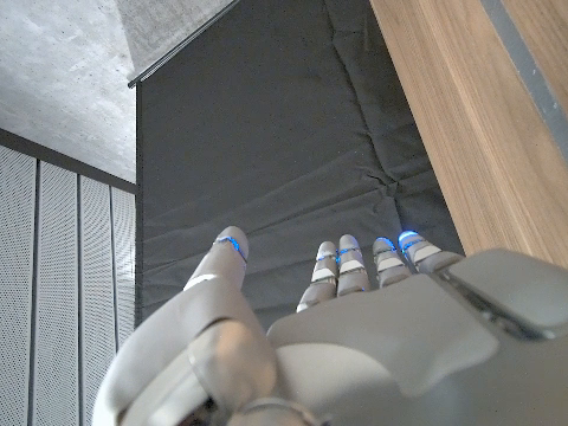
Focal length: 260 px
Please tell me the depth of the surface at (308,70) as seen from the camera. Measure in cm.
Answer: 72.1 cm
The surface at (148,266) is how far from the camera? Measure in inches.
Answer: 31.8 in
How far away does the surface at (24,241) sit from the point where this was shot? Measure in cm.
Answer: 119.3 cm
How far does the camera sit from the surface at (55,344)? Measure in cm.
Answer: 117.0 cm
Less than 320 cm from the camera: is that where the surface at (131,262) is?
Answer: Yes
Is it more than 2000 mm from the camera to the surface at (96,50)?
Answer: No
